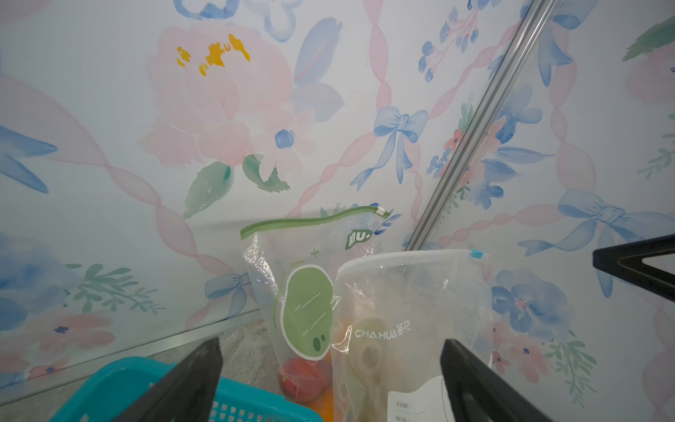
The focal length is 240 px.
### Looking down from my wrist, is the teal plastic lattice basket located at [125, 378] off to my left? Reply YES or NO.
YES.

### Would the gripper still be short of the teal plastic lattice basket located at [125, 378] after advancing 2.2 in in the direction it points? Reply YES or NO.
YES.

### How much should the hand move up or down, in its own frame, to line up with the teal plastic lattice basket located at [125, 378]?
Down by 7.1 in.

